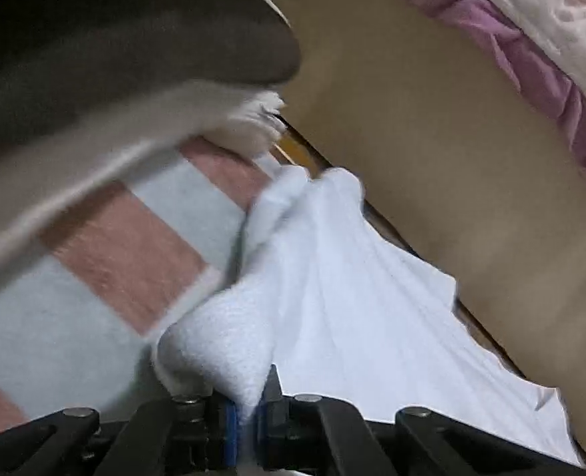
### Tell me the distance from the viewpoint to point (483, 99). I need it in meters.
0.411 meters

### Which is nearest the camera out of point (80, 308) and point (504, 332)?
point (80, 308)

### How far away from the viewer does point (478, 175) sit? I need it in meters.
0.438 meters

